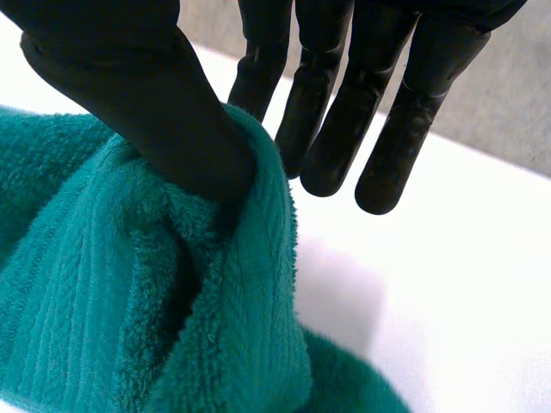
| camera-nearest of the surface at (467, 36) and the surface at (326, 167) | surface at (467, 36) |
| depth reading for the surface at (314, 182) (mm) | 126 |
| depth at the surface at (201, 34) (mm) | 717 |
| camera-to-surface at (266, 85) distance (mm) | 140 |
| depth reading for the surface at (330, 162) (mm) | 124 |
